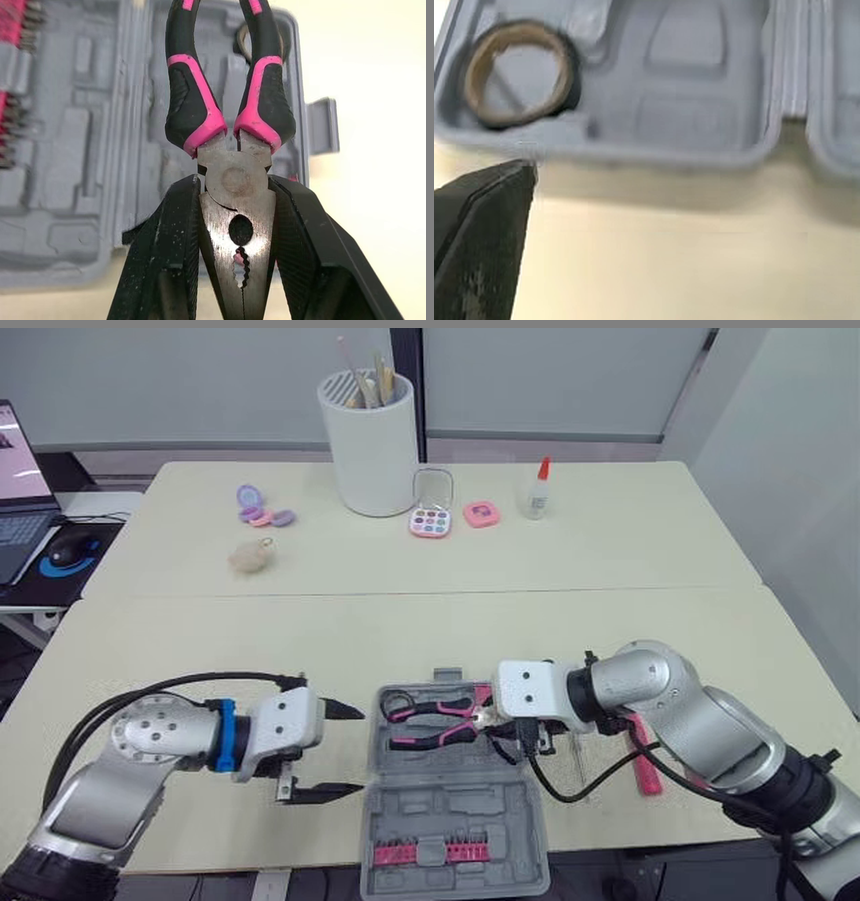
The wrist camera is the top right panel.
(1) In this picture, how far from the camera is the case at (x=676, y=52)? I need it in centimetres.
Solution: 19.0 cm.
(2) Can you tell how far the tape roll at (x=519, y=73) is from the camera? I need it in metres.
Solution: I'd say 0.191 m.
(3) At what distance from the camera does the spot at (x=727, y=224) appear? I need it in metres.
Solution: The spot at (x=727, y=224) sits about 0.174 m away.
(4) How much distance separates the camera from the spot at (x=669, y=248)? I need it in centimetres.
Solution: 17.4 cm, roughly.
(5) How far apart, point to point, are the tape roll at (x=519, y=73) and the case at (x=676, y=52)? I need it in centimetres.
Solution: My estimate is 5.6 cm.
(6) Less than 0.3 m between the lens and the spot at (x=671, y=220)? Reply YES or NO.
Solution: YES
